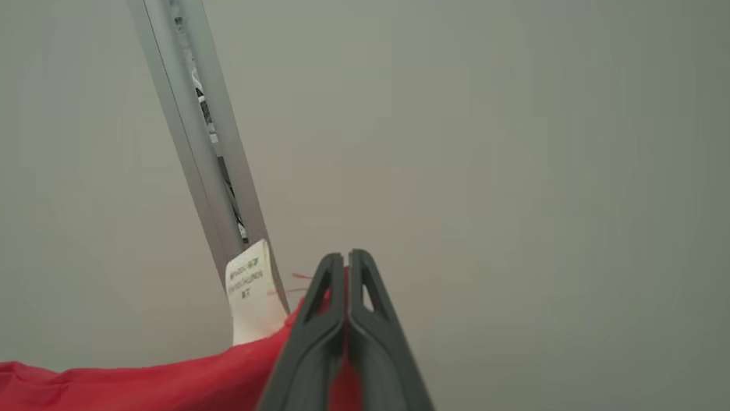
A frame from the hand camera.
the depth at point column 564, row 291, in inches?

Around 16.1 inches.

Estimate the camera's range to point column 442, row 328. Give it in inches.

Its depth is about 17.3 inches.

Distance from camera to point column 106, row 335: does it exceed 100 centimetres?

no

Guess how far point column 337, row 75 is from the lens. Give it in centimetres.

About 38.1 centimetres.

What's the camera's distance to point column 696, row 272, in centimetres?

Roughly 37.4 centimetres.

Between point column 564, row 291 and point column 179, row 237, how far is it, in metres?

I get 0.421 metres.

